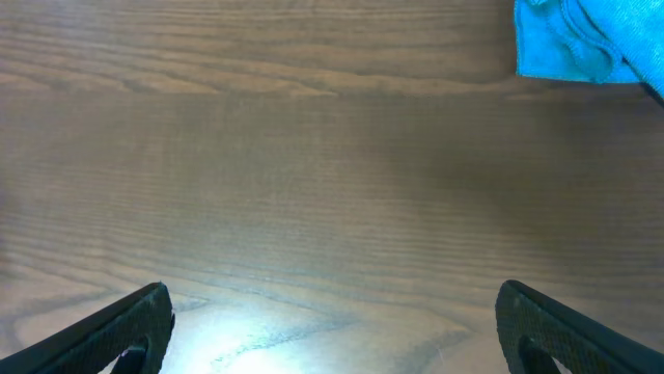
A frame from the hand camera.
| distance camera to the blue cloth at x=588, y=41 | 10 in |
| fingertip line-up move for the blue cloth | Right by 8 in, up by 3 in |
